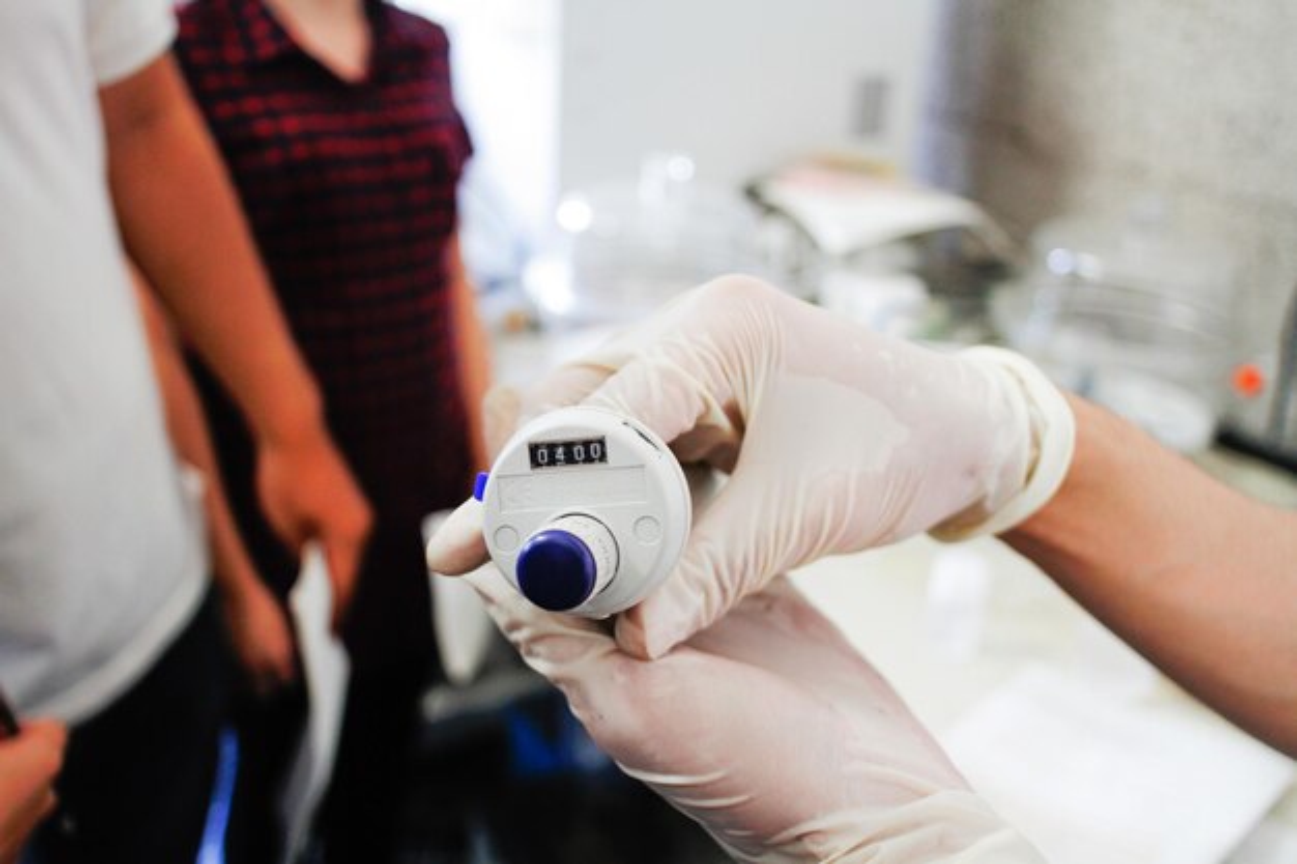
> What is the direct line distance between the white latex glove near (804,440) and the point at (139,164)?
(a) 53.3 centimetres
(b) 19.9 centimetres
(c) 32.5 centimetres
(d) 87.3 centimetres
c
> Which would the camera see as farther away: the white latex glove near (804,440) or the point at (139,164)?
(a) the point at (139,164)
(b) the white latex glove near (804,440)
a
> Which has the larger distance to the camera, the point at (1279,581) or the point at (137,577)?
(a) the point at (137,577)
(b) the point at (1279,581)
a
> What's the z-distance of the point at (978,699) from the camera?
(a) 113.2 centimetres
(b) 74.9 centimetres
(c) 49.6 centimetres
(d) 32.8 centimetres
c
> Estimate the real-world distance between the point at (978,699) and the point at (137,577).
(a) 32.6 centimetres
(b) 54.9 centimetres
a
